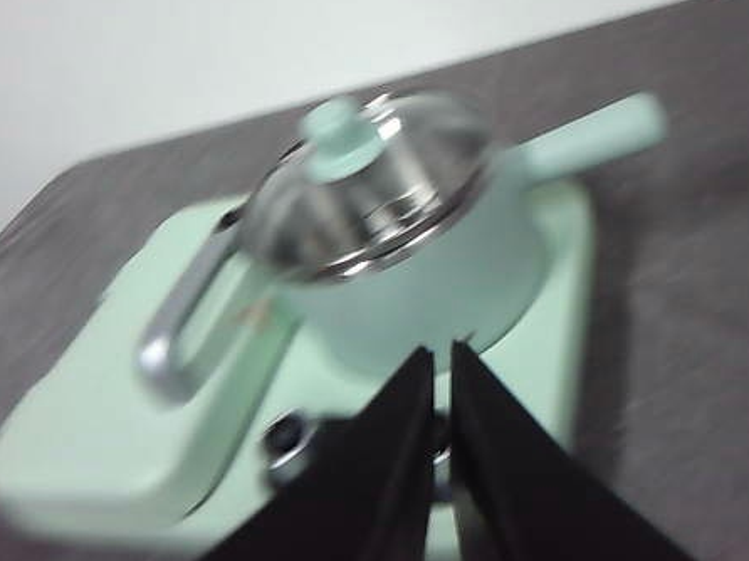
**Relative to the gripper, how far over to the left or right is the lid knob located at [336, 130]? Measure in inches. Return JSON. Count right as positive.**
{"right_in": -2.1}

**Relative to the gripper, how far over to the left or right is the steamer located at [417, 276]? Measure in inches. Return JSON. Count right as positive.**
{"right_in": -0.4}

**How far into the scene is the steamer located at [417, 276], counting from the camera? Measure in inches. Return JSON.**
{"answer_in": 14.5}

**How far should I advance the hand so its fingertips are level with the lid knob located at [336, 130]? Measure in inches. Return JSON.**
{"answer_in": 10.9}

